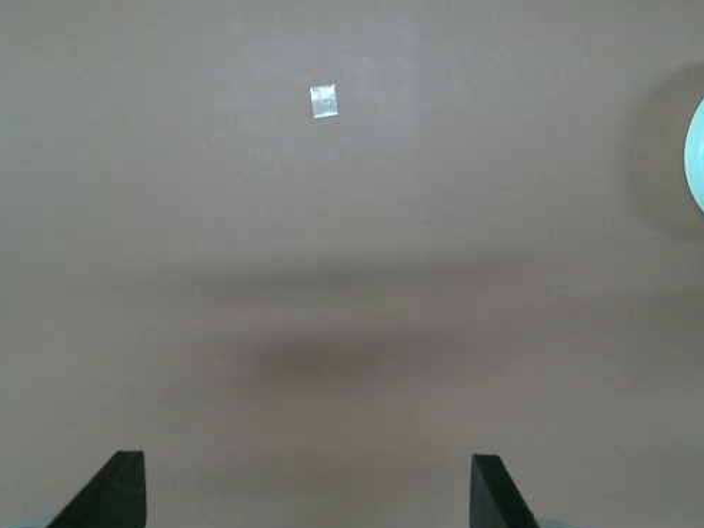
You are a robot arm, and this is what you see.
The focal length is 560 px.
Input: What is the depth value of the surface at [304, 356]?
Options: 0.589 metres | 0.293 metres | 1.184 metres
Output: 0.589 metres
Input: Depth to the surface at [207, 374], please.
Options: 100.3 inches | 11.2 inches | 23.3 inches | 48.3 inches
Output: 23.3 inches
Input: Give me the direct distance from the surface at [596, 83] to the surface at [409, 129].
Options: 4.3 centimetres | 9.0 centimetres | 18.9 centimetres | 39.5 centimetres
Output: 18.9 centimetres
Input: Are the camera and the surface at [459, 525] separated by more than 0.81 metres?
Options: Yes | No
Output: No
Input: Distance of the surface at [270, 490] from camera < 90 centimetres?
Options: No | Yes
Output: Yes
